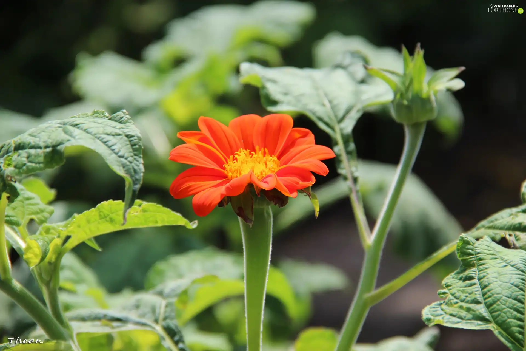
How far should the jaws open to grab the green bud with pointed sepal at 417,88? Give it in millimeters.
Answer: Probably around 34 mm.
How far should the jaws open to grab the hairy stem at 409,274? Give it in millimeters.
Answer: Probably around 4 mm.
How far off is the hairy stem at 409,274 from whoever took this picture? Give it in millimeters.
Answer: Estimated at 364 mm.
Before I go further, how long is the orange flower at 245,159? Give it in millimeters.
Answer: That's around 67 mm.
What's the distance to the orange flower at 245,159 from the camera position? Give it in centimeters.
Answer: 35.5 cm.
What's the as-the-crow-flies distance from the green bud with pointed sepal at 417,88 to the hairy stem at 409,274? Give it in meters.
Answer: My estimate is 0.083 m.
